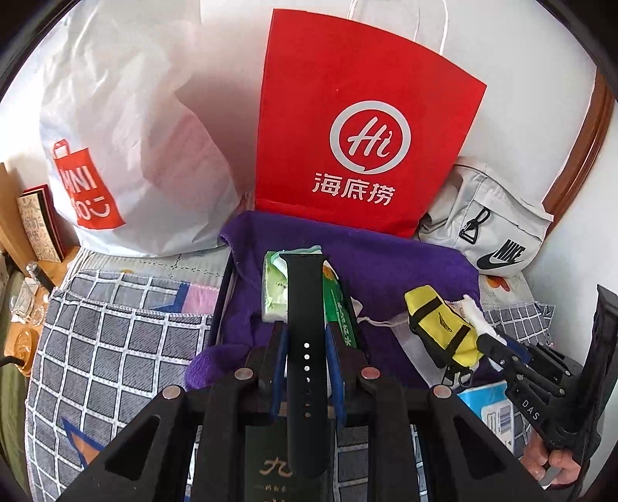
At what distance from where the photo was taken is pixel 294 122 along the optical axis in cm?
19.6

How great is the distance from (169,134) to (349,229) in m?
0.229

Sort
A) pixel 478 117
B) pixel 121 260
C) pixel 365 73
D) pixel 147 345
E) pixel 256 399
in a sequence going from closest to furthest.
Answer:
pixel 256 399, pixel 365 73, pixel 147 345, pixel 121 260, pixel 478 117

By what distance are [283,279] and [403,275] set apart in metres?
0.174

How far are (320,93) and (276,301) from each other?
0.651 ft

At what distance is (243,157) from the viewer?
0.278 metres

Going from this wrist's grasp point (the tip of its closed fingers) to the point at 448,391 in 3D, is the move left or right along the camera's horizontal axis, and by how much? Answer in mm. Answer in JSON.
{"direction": "right", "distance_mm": 50}

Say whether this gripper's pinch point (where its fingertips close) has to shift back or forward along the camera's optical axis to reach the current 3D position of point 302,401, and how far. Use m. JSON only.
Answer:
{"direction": "back", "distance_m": 0.028}

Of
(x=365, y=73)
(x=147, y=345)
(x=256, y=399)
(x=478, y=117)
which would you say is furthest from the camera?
(x=478, y=117)

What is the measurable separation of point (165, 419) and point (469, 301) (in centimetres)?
25.6

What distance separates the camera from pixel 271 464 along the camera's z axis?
111 mm

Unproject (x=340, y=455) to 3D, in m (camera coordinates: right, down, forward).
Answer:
(0.032, 0.170, 0.166)

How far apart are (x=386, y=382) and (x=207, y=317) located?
198 mm

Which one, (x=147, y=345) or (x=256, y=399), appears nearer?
(x=256, y=399)

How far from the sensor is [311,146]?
0.714 feet

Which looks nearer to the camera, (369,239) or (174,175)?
(174,175)

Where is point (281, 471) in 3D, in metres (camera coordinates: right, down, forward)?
(-0.015, 0.129, 0.109)

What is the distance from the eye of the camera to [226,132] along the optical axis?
277 millimetres

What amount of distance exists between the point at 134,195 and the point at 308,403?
0.196 metres

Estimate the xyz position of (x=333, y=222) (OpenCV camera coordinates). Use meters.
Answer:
(0.035, -0.059, 0.297)

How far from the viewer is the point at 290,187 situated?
26.0cm

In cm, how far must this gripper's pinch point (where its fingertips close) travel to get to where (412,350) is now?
14.1

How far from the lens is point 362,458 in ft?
0.543

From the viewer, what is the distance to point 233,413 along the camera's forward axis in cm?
6.0

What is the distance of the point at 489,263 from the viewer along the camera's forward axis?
1.051 ft

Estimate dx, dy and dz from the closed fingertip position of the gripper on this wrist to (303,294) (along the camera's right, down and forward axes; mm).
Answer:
(-1, -20, 4)
